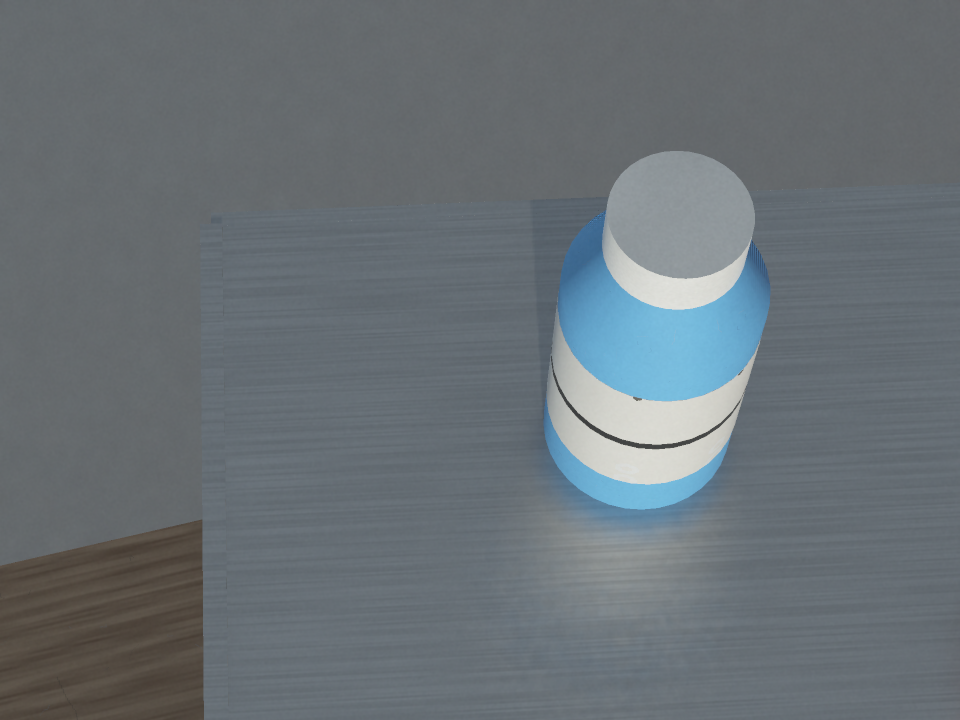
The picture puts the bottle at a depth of 460 millimeters.
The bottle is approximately 44 millimeters in width.
